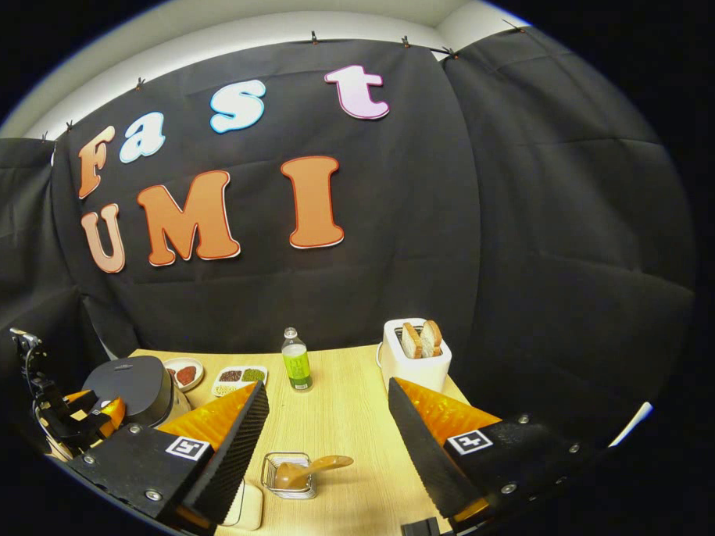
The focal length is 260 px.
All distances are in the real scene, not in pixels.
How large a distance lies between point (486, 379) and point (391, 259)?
63.3 centimetres

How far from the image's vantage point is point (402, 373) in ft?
1.482

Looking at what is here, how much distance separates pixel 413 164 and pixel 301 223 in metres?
0.413

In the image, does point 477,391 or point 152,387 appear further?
point 477,391

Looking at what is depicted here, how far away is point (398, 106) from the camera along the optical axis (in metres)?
0.664

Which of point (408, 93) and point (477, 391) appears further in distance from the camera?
point (477, 391)

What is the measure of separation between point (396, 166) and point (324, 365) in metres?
0.722

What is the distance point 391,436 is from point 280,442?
0.234 m

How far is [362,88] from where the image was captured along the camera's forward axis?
629 millimetres

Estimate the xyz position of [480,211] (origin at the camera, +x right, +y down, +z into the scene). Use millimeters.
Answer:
(434, -221, 771)

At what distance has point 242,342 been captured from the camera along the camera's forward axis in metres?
0.791

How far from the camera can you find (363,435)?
0.407m

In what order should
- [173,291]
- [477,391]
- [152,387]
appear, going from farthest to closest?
[477,391]
[173,291]
[152,387]

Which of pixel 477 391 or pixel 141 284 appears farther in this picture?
pixel 477 391

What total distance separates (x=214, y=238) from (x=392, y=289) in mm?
606

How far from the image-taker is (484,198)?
73.6cm

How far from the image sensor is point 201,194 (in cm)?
64.3

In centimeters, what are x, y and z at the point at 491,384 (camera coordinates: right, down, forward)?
(51.8, 48.1, 74.0)

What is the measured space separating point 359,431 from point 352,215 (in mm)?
651

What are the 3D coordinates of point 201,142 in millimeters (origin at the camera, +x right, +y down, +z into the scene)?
(-492, -478, 599)

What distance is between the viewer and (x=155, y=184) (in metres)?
0.600

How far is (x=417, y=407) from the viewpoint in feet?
0.345

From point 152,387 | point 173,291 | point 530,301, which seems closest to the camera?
point 152,387
